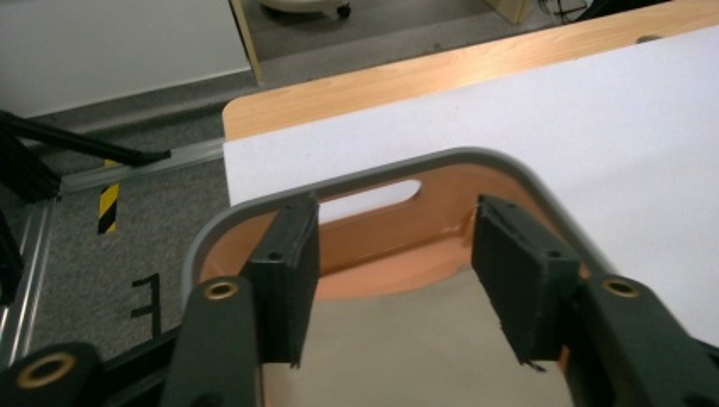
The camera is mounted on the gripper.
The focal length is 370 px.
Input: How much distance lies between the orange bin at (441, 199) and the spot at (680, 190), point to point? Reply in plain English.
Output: Straight-line distance, the orange bin at (441, 199) to the spot at (680, 190): 223 mm.
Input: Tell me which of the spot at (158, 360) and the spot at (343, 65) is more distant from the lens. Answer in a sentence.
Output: Of the spot at (158, 360) and the spot at (343, 65), the camera is farther from the spot at (343, 65).
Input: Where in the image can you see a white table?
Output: (592, 109)
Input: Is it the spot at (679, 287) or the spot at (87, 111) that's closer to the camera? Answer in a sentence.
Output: Of the spot at (679, 287) and the spot at (87, 111), the camera is closer to the spot at (679, 287).
